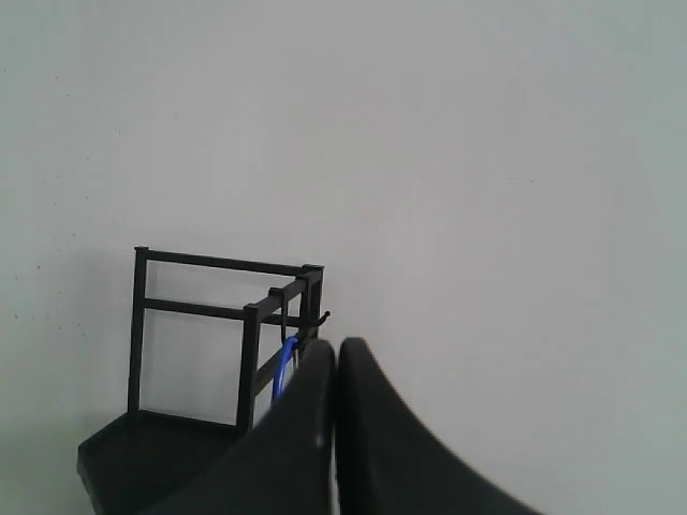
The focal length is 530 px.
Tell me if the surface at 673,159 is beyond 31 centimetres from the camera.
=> Yes
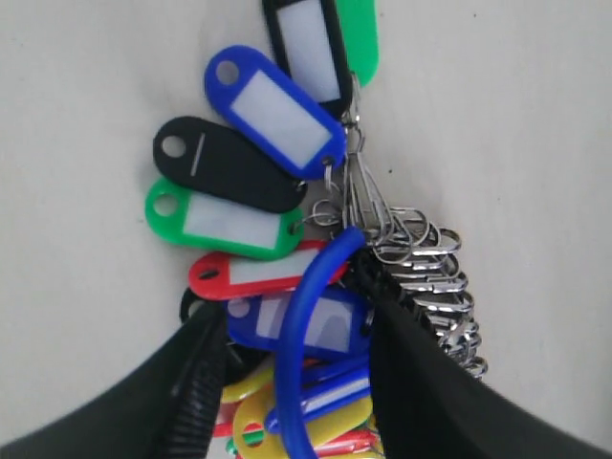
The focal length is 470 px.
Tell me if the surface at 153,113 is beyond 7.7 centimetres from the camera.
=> Yes
